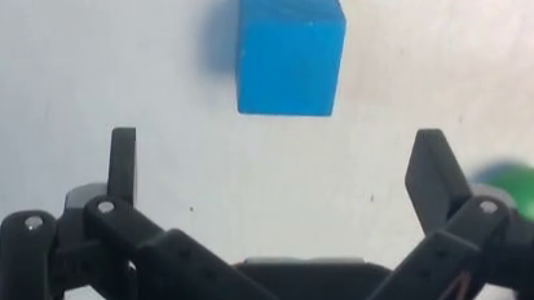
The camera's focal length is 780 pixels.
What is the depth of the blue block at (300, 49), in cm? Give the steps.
Real size: about 5.0 cm
Opposite edges: (239, 48), (342, 51)
Apparent size = sqrt((342 - 239)^2 + (51 - 48)^2) = 103 px
Distance from the camera = focal length * real size / apparent size = 780 * 5.0 / 103 = 37.9 cm
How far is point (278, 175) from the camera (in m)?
0.48
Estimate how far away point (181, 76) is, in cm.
44.4
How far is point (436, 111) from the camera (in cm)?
45.6
